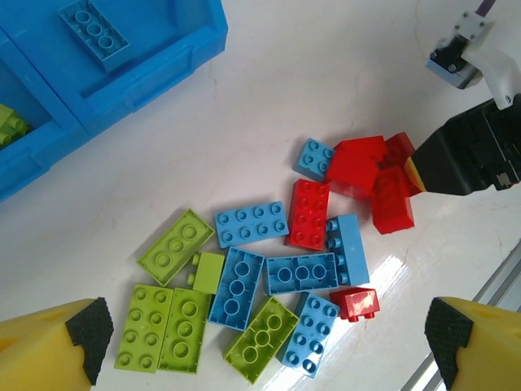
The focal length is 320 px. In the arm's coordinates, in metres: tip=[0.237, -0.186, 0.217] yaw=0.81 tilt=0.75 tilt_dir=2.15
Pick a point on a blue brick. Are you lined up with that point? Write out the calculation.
Blue brick: pixel (256, 223)
Where the gripper would land, going straight down: (220, 296)
Error right in the image ≈ 0.029 m
Error up in the image ≈ 0.062 m
Image right, in the arm's axes = (cos(yaw), sin(yaw)) = (cos(0.81), sin(0.81)) = (0.689, 0.724)
Image up, in the arm's axes = (-sin(yaw), cos(yaw)) = (-0.724, 0.689)
Move = error right · image right + error up · image up = 0.029 · (0.689, 0.724) + 0.062 · (-0.724, 0.689) = (-0.025, 0.064) m
Target = tip + move = (0.237, -0.186) + (-0.025, 0.064) = (0.212, -0.122) m
Distance to move = √((-0.025)² + 0.064²) = 0.069 m
Lined up (within 0.02 m)? 0.069 ≥ 0.02, so no
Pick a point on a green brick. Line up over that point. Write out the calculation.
Green brick: pixel (172, 252)
Where the gripper would land, going straight down: (220, 296)
Error right in the image ≈ -0.042 m
Error up in the image ≈ 0.036 m
Image right, in the arm's axes = (cos(yaw), sin(yaw)) = (cos(0.81), sin(0.81)) = (0.689, 0.724)
Image up, in the arm's axes = (-sin(yaw), cos(yaw)) = (-0.724, 0.689)
Move = error right · image right + error up · image up = -0.042 · (0.689, 0.724) + 0.036 · (-0.724, 0.689) = (-0.055, -0.006) m
Target = tip + move = (0.237, -0.186) + (-0.055, -0.006) = (0.182, -0.192) m
Distance to move = √((-0.055)² + (-0.006)²) = 0.055 m
Lined up to begin with (within 0.02 m)? 0.055 ≥ 0.02, so no
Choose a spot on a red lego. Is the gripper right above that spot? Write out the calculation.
Red lego: pixel (310, 199)
Where the gripper would land, going straight down: (220, 296)
Error right in the image ≈ 0.082 m
Error up in the image ≈ 0.086 m
Image right, in the arm's axes = (cos(yaw), sin(yaw)) = (cos(0.81), sin(0.81)) = (0.689, 0.724)
Image up, in the arm's axes = (-sin(yaw), cos(yaw)) = (-0.724, 0.689)
Move = error right · image right + error up · image up = 0.082 · (0.689, 0.724) + 0.086 · (-0.724, 0.689) = (-0.006, 0.119) m
Target = tip + move = (0.237, -0.186) + (-0.006, 0.119) = (0.231, -0.067) m
Distance to move = √((-0.006)² + 0.119²) = 0.119 m
Lined up (within 0.02 m)? 0.119 ≥ 0.02, so no
